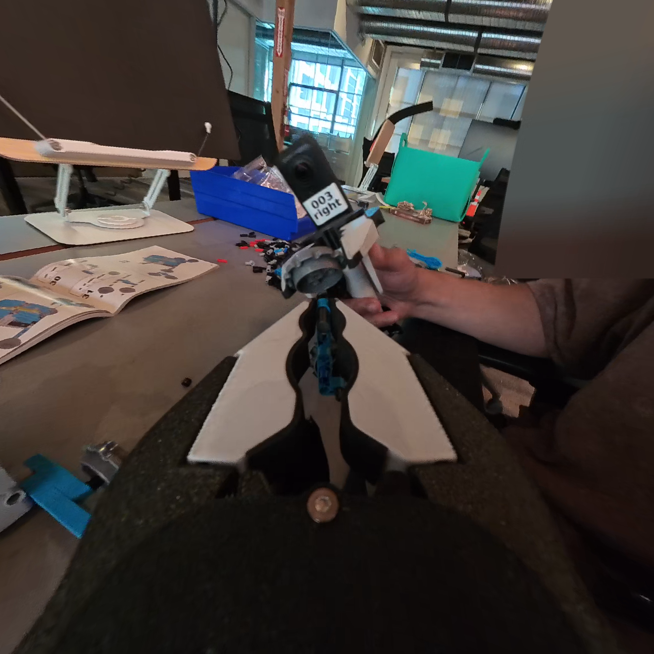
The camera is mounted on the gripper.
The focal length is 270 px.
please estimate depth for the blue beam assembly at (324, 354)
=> I'd say 12.4 centimeters.
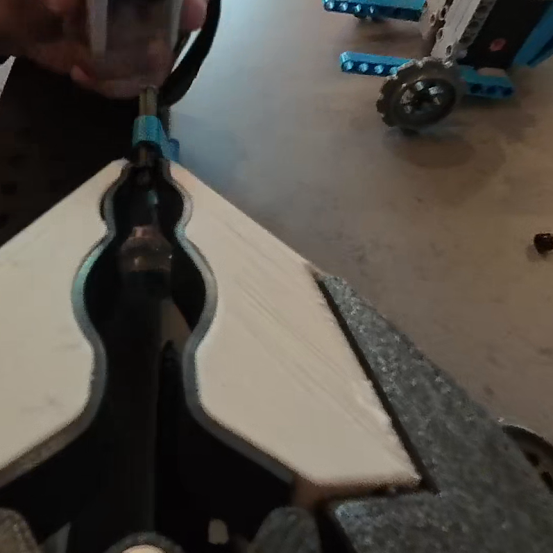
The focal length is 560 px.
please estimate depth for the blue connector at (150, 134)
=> I'd say 14.0 centimeters.
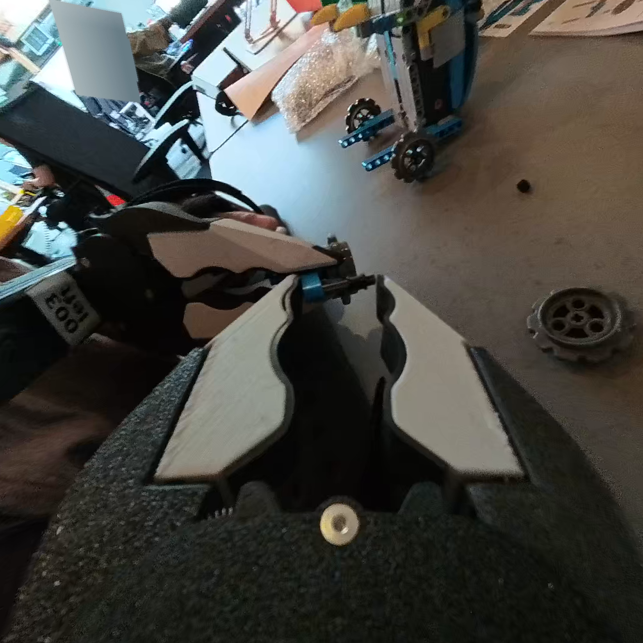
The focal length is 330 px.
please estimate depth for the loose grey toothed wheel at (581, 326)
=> I'd say 14.1 centimeters.
